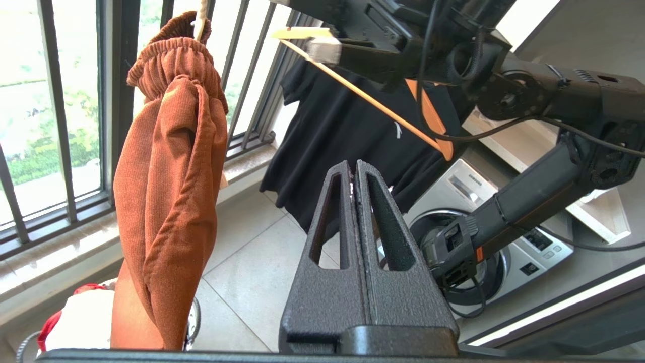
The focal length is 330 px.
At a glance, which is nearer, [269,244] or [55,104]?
[55,104]

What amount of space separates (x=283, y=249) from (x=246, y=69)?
34.06 inches

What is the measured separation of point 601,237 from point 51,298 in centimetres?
189.6

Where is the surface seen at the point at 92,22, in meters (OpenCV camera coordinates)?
(-0.538, -0.390, 0.759)

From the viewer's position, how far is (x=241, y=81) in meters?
1.387

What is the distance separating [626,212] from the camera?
4.033 ft

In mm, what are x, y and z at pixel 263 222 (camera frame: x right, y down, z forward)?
(-307, 178, 1713)

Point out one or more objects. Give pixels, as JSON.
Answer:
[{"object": "laundry basket", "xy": [194, 317]}]

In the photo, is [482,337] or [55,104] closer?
[55,104]

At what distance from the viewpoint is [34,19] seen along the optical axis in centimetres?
65.2

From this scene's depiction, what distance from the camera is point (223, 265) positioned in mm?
1452

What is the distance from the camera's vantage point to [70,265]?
101.4 centimetres

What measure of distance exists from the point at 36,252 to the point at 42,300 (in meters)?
0.167

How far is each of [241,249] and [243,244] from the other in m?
0.033

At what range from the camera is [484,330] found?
1.433 metres

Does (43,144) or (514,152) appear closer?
(43,144)

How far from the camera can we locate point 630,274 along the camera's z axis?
1.150 metres

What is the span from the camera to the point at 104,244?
42.45 inches
